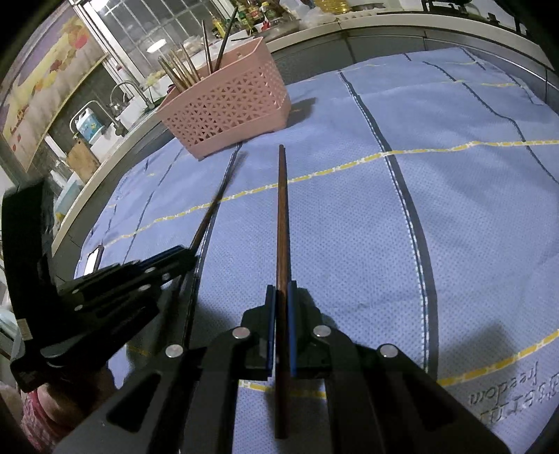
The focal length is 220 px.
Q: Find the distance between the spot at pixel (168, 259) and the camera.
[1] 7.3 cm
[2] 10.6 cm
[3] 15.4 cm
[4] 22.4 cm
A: [3] 15.4 cm
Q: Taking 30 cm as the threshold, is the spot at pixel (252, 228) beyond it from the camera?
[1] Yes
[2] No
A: [2] No
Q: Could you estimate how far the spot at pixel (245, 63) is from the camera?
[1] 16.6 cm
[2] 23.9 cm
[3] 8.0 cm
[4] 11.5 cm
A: [1] 16.6 cm
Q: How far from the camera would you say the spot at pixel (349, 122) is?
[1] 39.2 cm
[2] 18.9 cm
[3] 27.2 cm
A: [2] 18.9 cm
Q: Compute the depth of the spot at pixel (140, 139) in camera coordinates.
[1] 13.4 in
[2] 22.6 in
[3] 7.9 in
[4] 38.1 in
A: [2] 22.6 in
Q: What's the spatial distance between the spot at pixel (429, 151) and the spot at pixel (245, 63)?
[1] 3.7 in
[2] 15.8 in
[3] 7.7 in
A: [3] 7.7 in
